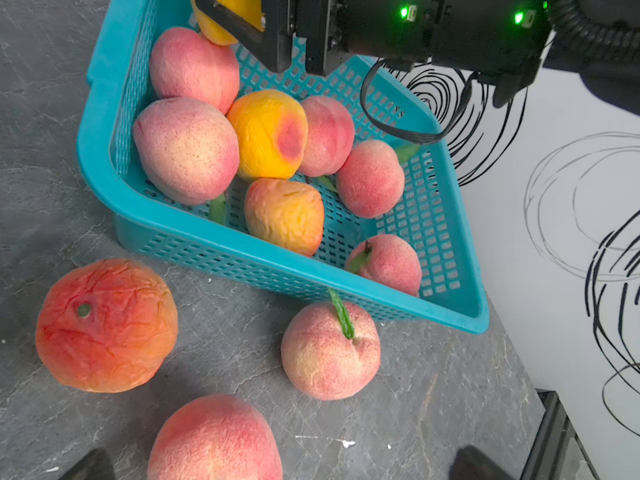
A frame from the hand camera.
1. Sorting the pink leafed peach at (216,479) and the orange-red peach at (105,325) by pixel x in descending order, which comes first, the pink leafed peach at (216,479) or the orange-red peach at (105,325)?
The pink leafed peach
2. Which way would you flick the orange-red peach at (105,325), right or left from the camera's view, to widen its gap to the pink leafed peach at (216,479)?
Left
